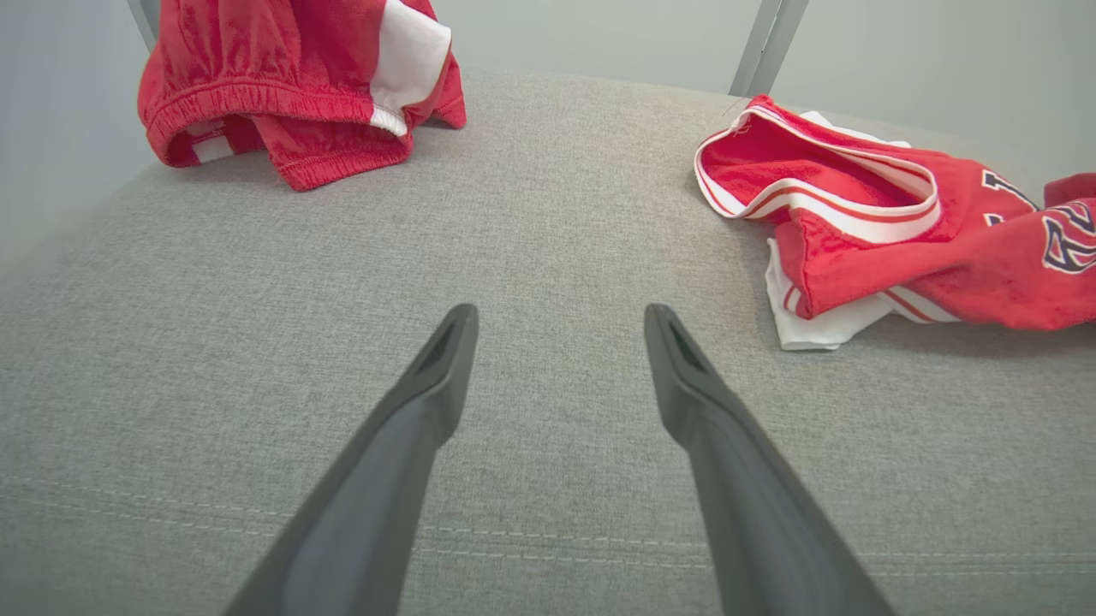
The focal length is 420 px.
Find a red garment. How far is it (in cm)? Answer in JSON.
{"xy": [302, 78], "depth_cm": 22.7}
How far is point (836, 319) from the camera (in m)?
0.207
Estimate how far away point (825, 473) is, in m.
0.176
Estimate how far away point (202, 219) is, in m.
0.230
